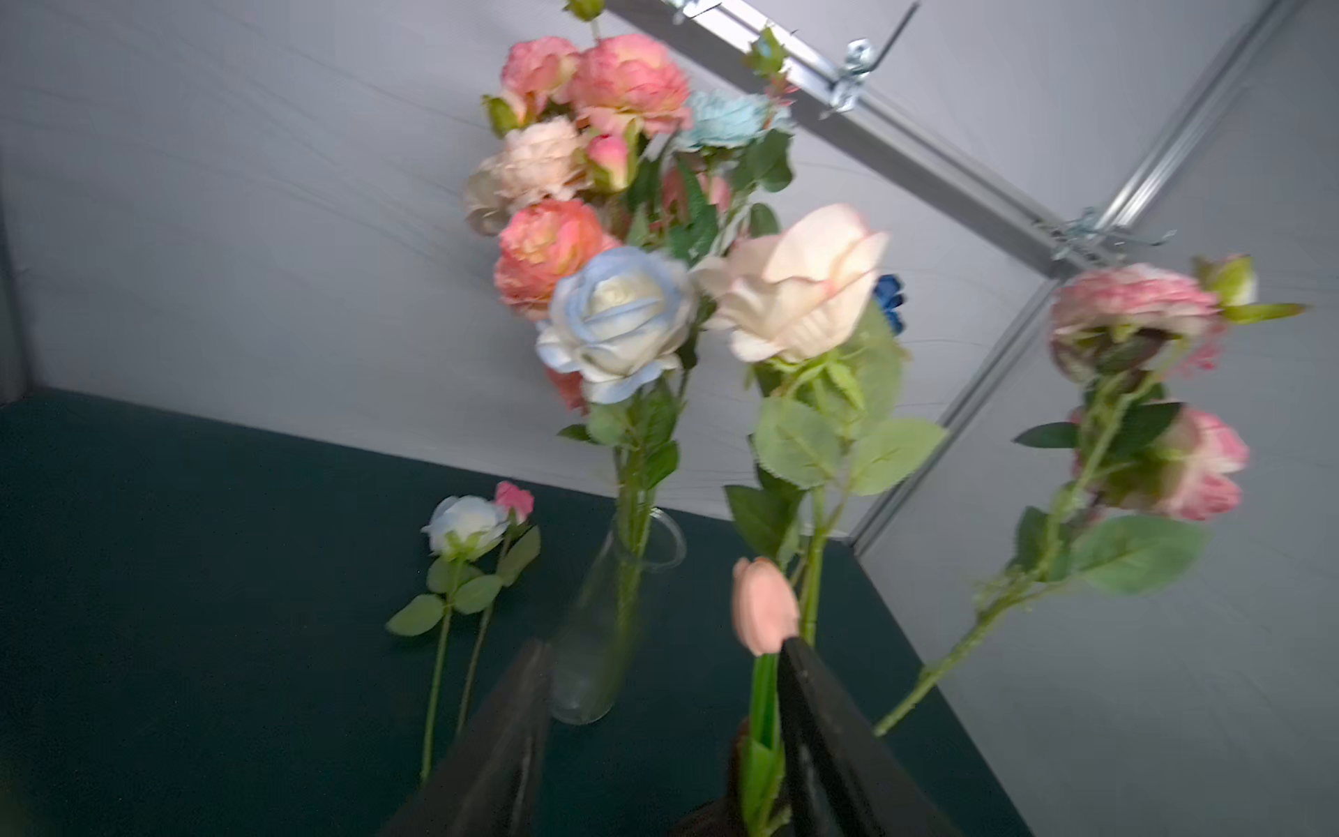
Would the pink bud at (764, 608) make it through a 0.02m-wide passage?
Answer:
no
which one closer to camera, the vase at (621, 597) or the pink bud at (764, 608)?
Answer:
pink bud
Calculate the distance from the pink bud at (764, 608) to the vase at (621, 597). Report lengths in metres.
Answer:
0.175
